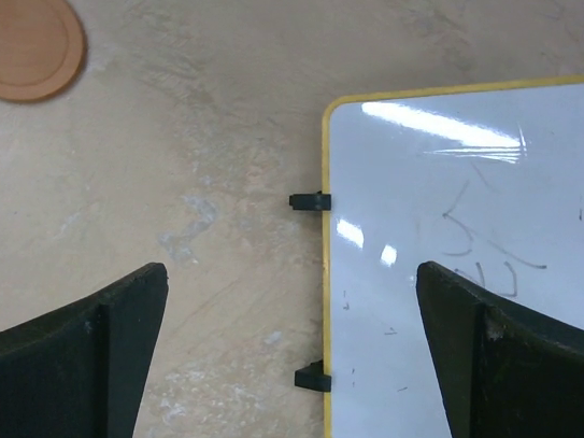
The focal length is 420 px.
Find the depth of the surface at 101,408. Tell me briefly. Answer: The depth is 99 millimetres.
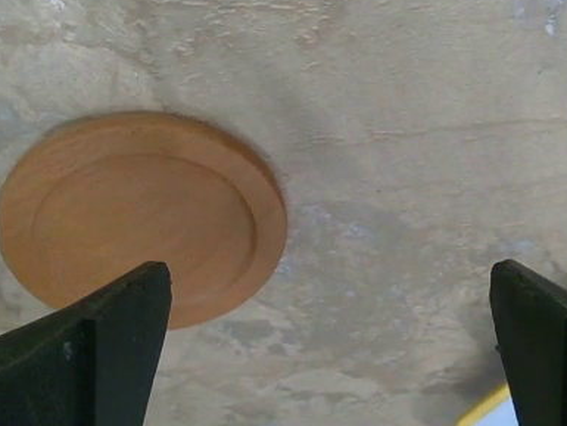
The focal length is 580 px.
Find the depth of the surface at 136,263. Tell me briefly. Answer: The depth is 200 millimetres.
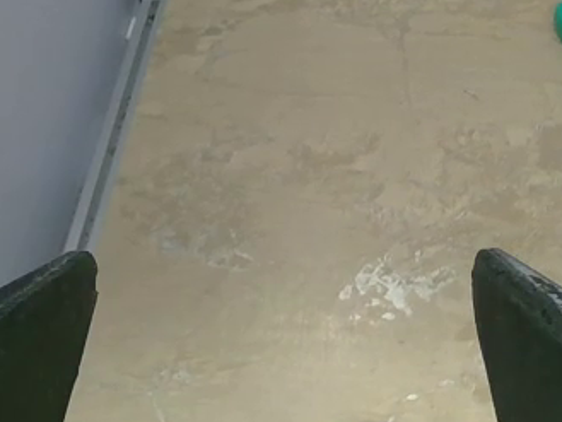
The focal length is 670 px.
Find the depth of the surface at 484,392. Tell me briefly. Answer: The depth is 404 millimetres.
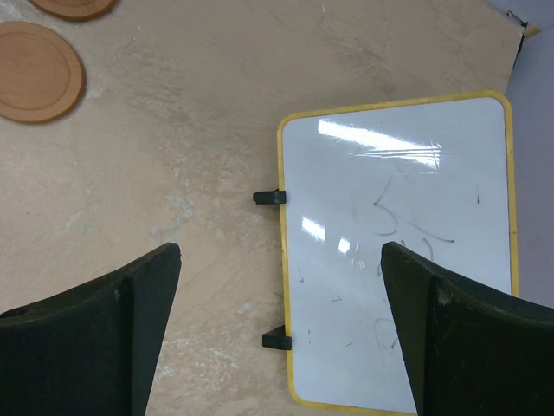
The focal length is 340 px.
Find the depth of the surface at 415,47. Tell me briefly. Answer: The depth is 435 millimetres.
